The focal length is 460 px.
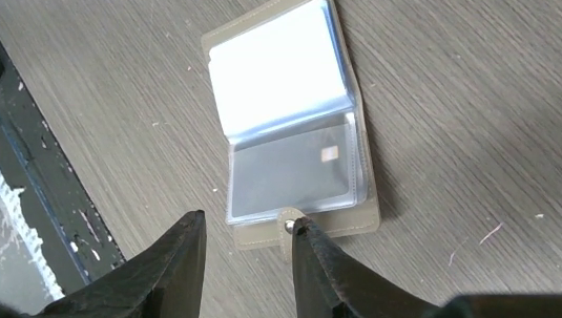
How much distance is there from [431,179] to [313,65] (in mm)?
96

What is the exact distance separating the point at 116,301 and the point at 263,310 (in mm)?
271

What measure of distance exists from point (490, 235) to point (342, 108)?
0.108 metres

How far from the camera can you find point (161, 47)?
0.359 metres

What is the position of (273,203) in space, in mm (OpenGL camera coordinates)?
(-5, -28, -283)

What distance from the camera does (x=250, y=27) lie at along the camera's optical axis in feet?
1.013

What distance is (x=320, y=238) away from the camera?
0.119 m

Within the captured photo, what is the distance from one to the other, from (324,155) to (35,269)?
376 millimetres

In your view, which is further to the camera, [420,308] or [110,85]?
[110,85]

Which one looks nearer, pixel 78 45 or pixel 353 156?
pixel 353 156

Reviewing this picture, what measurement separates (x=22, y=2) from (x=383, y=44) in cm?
38.2

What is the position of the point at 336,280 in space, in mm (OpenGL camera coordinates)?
(11, -24, -91)

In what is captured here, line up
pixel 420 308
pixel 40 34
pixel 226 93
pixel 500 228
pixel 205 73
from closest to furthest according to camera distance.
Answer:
1. pixel 420 308
2. pixel 500 228
3. pixel 226 93
4. pixel 205 73
5. pixel 40 34

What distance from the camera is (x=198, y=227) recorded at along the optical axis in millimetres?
131

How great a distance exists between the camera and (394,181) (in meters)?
0.274

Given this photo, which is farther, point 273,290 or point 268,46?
point 273,290

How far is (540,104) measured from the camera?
23.4 centimetres

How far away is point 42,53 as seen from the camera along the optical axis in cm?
44.1

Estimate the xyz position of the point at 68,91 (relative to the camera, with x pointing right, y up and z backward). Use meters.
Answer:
(-0.203, 0.064, -0.424)

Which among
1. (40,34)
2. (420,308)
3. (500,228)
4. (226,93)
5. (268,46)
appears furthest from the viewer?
(40,34)

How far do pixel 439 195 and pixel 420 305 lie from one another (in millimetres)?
192

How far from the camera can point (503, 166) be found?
9.61 inches

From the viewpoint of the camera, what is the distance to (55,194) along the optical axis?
0.451 m
